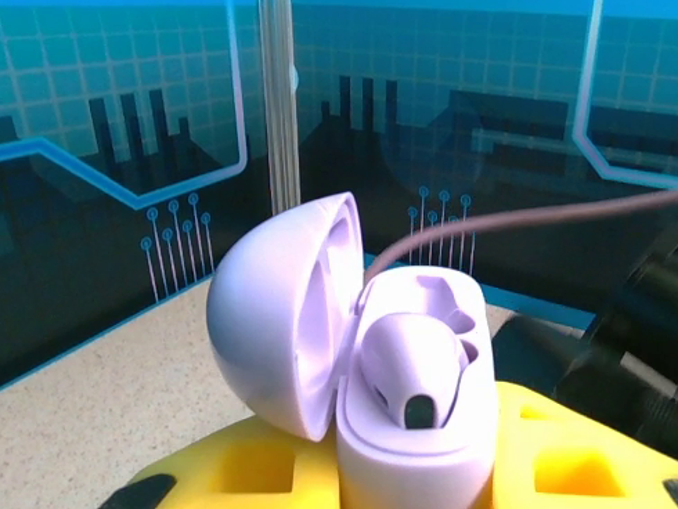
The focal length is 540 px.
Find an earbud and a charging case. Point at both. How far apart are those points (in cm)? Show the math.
Earbud: at (414, 358), depth ≈ 6.1 cm
Charging case: at (291, 310), depth ≈ 5.9 cm
Difference in the image plane ≈ 1.5 cm
Depth difference = 6.1 - 5.9 = 0.2 cm
Straight-line distance = √(difference in the image plane² + depth difference²) = √(1.5² + 0.2²) = 1.5 cm
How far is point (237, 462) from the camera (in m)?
0.066
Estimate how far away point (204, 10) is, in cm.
77.3
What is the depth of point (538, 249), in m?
0.807
